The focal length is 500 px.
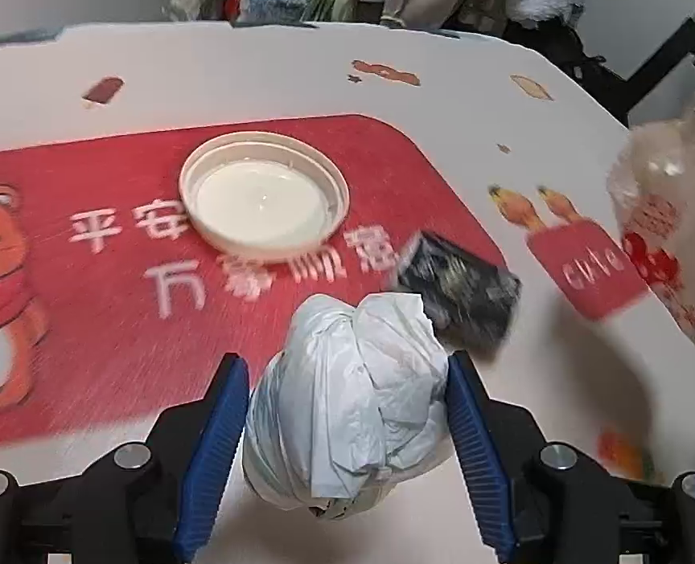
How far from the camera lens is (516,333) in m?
0.261

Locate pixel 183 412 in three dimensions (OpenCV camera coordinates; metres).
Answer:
(-0.034, 0.028, 0.097)

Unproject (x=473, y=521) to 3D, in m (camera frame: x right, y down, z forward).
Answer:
(0.053, 0.103, 0.189)

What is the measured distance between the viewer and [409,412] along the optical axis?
0.116 metres

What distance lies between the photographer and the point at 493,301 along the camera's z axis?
0.247 m

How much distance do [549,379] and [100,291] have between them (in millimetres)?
228

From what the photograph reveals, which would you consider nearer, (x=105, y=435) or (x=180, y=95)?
(x=105, y=435)

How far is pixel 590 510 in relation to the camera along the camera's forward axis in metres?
0.066

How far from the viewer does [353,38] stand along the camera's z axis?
0.439 metres

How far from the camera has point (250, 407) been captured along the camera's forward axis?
130 mm

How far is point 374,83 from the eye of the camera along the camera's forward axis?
1.278 feet

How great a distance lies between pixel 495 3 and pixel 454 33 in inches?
12.58

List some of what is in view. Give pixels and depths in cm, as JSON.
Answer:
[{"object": "small dark wrapper", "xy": [458, 295], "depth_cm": 24.3}, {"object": "knotted white plastic bag", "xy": [350, 408], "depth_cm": 10.8}, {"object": "round white lid", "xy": [265, 203], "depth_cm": 26.8}]

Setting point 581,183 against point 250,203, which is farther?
point 581,183

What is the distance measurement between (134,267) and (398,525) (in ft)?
0.538

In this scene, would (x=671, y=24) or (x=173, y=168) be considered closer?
(x=173, y=168)

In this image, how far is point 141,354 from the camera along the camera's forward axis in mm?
195

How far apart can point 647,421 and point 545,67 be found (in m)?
0.482
